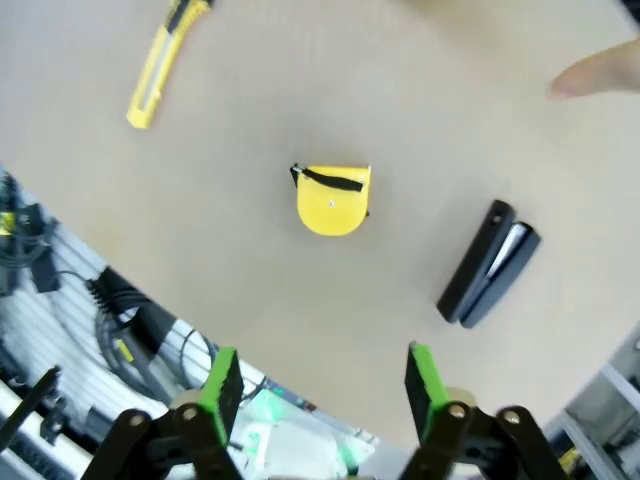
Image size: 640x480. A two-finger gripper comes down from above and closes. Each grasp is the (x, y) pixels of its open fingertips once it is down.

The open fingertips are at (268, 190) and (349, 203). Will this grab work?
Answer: No

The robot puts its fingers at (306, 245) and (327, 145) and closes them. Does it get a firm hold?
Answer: Yes

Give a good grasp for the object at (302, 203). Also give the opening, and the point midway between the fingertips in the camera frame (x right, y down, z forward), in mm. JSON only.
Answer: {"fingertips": [[286, 201], [377, 194]], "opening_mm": 79, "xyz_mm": [10, -44, 309]}

